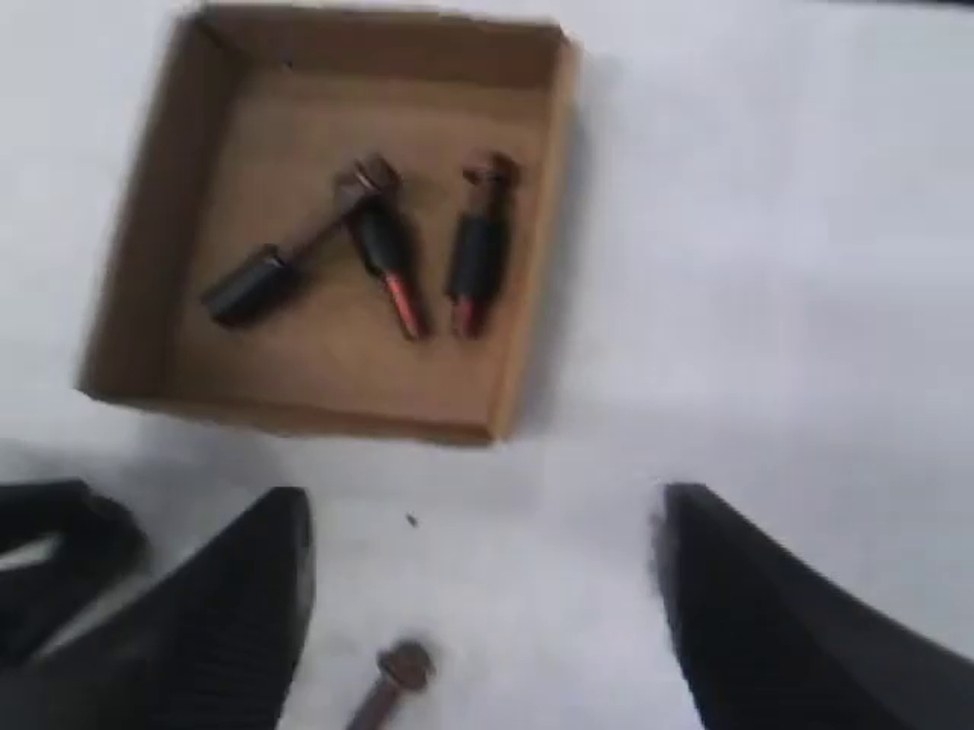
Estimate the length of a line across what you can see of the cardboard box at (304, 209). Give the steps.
Physical size ≈ 15.6 cm
Edge pixels: (131, 180), (545, 250)
Apparent size = √((545 − 131)² + (250 − 180)²) = 420 px
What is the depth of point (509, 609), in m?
0.28
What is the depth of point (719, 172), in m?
0.29
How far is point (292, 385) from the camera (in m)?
0.30
